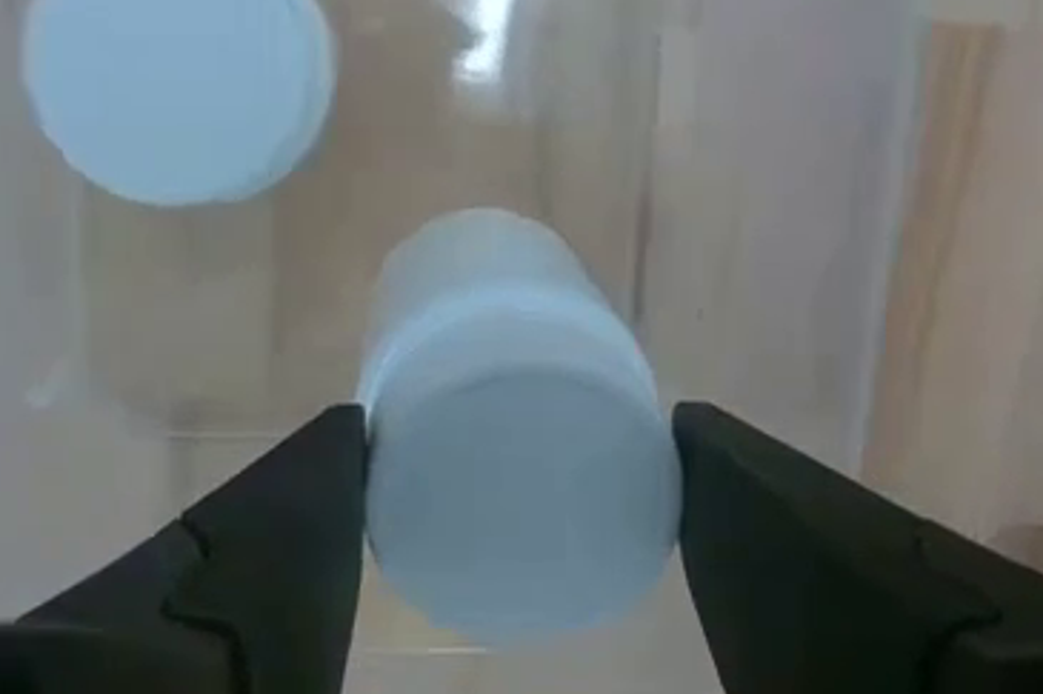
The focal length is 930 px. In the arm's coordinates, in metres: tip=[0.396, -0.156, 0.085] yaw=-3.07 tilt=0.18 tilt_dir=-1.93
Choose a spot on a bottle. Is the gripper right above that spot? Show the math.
Bottle: at (510, 446)
Where the gripper would land: (521, 437)
Error right in the image ≈ -0.003 m
Error up in the image ≈ 0.001 m
Image right, in the arm's axes = (cos(yaw), sin(yaw)) = (cos(-3.07), sin(-3.07)) = (-0.997, -0.072)
Image up, in the arm's axes = (-sin(yaw), cos(yaw)) = (0.072, -0.997)
Move = error right × image right + error up × image up = -0.003 × (-0.997, -0.072) + 0.001 × (0.072, -0.997) = (0.003, -0.001) m
Goal = tip + move = (0.396, -0.156) + (0.003, -0.001) = (0.399, -0.157) m
Length of the move = √(0.003² + (-0.001)²) = 0.003 m
Lined up (within 0.02 m)? 0.003 < 0.02, so yes
